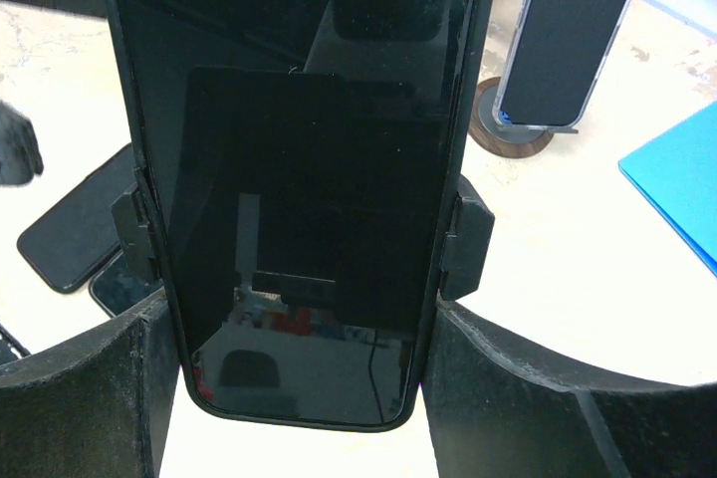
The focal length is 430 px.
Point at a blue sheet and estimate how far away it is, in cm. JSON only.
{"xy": [669, 168], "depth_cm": 42.5}
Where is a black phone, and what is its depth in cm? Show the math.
Location: (300, 163)
Edges: (145, 215), (450, 215)
Size in the image = 450 - 145 = 305 px
Physical size ~ 7.4 cm
Depth = focal length * physical size / size in the image = 430 * 7.4 / 305 = 10.4 cm
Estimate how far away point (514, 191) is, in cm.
42.1
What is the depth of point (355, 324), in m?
0.119
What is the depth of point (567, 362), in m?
0.081
